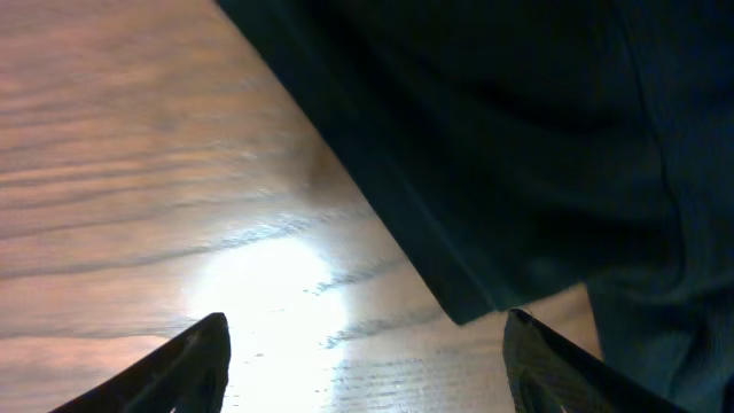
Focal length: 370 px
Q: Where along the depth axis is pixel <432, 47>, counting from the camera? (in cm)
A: 12.1
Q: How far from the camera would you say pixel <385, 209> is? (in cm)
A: 13.5
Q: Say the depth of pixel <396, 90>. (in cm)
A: 12.5
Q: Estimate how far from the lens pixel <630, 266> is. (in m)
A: 0.137
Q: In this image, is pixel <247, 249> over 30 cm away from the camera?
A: no
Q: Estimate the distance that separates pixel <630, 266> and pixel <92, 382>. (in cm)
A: 22.1
